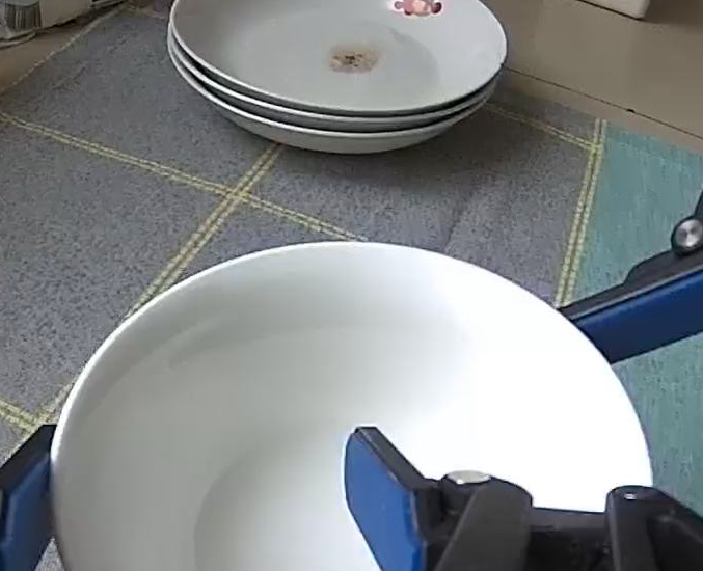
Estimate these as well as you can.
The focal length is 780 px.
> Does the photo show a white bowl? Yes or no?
Yes
